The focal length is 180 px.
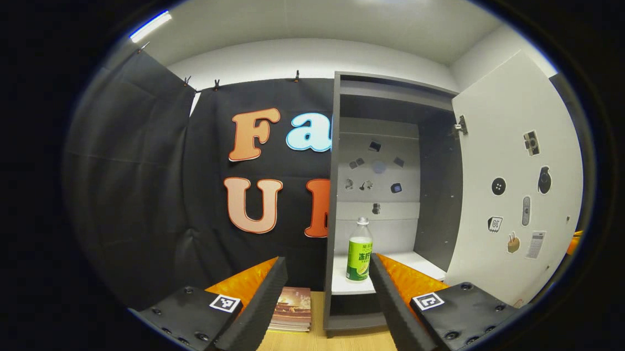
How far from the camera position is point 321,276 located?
0.74 m

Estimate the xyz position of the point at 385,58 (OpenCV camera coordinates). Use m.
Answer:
(0.664, -1.281, 1.219)

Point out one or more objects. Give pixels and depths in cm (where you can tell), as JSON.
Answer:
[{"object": "white shelf", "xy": [344, 284], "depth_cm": 38.3}, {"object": "cabinet", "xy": [388, 110], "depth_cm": 51.4}, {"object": "bottle", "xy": [359, 251], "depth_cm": 40.0}, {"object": "stacked books", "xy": [291, 315]}]

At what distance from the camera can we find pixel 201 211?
2.861 ft

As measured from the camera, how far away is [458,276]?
0.880ft

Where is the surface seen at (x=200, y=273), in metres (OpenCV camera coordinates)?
(-0.698, 0.665, 0.750)

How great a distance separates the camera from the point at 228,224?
0.86 meters

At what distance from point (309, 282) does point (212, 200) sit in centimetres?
75.0

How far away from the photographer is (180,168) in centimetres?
83.9

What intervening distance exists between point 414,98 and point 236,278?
56.9 centimetres

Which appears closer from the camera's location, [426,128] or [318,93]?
[426,128]

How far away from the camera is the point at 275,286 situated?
0.12m

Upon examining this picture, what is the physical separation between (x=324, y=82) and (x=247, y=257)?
1240 mm

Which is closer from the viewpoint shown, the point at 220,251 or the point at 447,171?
the point at 447,171

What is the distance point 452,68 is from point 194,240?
10.224ft

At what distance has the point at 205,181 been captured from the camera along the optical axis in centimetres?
91.3

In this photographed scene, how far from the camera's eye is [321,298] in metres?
0.67

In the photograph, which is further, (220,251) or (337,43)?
(337,43)
